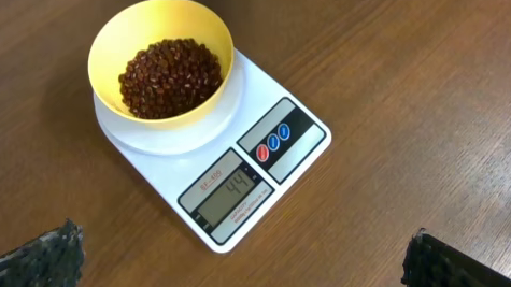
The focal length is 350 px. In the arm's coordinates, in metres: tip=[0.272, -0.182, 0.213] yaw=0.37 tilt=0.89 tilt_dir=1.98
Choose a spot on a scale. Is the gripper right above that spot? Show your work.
Scale: at (223, 164)
Going straight down, the gripper lands at: (259, 274)
Error right in the picture ~ -0.031 m
Error up in the picture ~ 0.090 m
Picture right, in the arm's axes = (cos(yaw), sin(yaw)) = (cos(0.37), sin(0.37)) = (0.932, 0.362)
Picture up, in the arm's axes = (-sin(yaw), cos(yaw)) = (-0.362, 0.932)
Move = error right * picture right + error up * picture up = -0.031 * (0.932, 0.362) + 0.090 * (-0.362, 0.932) = (-0.061, 0.073) m
Goal = tip + move = (0.272, -0.182) + (-0.061, 0.073) = (0.211, -0.109) m
Distance to move = sqrt((-0.061)**2 + 0.073**2) = 0.095 m
Lined up (within 0.02 m)? 0.095 >= 0.02, so no
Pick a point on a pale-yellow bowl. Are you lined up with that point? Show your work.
Pale-yellow bowl: at (160, 18)
Going straight down, the gripper lands at: (259, 274)
Error right in the picture ~ -0.086 m
Error up in the picture ~ 0.210 m
Picture right, in the arm's axes = (cos(yaw), sin(yaw)) = (cos(0.37), sin(0.37)) = (0.932, 0.362)
Picture up, in the arm's axes = (-sin(yaw), cos(yaw)) = (-0.362, 0.932)
Move = error right * picture right + error up * picture up = -0.086 * (0.932, 0.362) + 0.210 * (-0.362, 0.932) = (-0.156, 0.165) m
Goal = tip + move = (0.272, -0.182) + (-0.156, 0.165) = (0.116, -0.017) m
Distance to move = sqrt((-0.156)**2 + 0.165**2) = 0.227 m
Lined up (within 0.02 m)? 0.227 >= 0.02, so no
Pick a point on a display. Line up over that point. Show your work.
Display: at (238, 185)
Going straight down, the gripper lands at: (259, 274)
Error right in the picture ~ -0.018 m
Error up in the picture ~ 0.072 m
Picture right, in the arm's axes = (cos(yaw), sin(yaw)) = (cos(0.37), sin(0.37)) = (0.932, 0.362)
Picture up, in the arm's axes = (-sin(yaw), cos(yaw)) = (-0.362, 0.932)
Move = error right * picture right + error up * picture up = -0.018 * (0.932, 0.362) + 0.072 * (-0.362, 0.932) = (-0.043, 0.061) m
Goal = tip + move = (0.272, -0.182) + (-0.043, 0.061) = (0.229, -0.121) m
Distance to move = sqrt((-0.043)**2 + 0.061**2) = 0.075 m
Lined up to begin with (within 0.02 m)? 0.075 >= 0.02, so no
